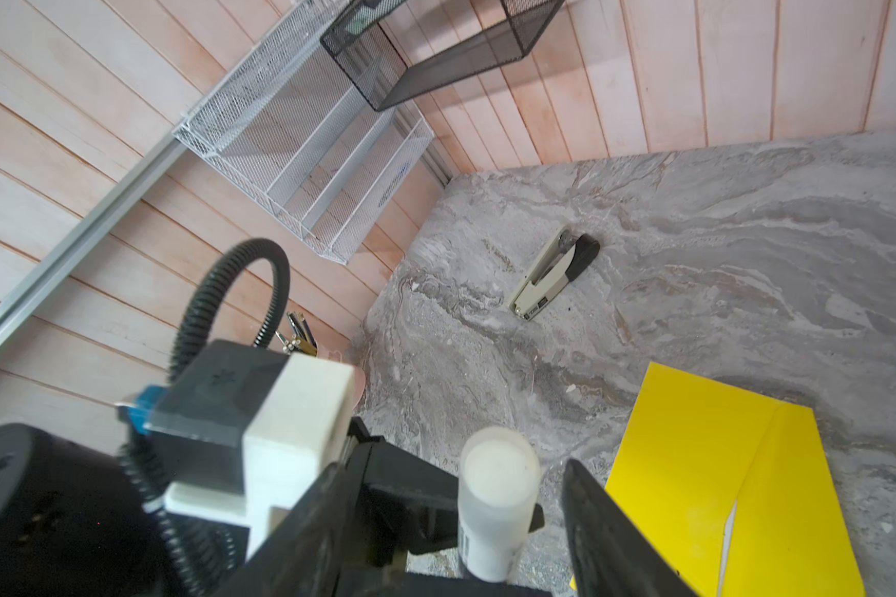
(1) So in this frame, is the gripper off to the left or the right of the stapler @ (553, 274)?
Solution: Left.
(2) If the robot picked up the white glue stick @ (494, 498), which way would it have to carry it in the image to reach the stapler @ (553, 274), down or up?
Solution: Up.
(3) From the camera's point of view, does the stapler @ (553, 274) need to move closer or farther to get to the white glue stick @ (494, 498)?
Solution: Closer.
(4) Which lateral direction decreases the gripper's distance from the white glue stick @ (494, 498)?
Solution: Right.
